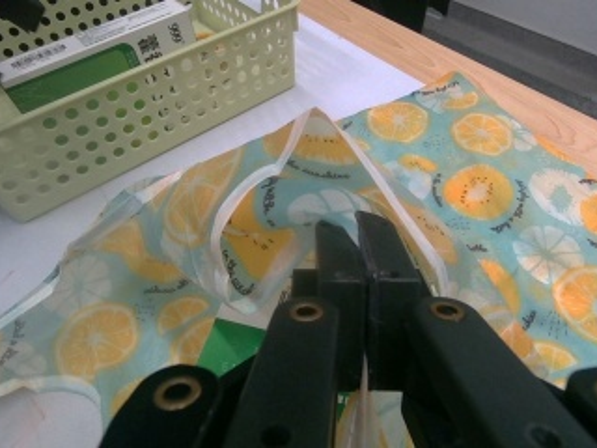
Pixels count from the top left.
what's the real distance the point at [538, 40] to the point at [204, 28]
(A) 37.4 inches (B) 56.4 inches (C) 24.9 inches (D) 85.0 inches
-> B
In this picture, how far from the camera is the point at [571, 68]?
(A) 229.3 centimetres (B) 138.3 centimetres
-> B
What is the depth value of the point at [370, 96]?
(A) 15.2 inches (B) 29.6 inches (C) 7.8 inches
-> A
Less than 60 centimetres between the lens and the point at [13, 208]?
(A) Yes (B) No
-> A
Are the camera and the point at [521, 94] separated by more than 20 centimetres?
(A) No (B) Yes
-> B
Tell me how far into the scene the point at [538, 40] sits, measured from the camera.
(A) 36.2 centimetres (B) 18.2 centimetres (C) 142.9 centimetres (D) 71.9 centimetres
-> C
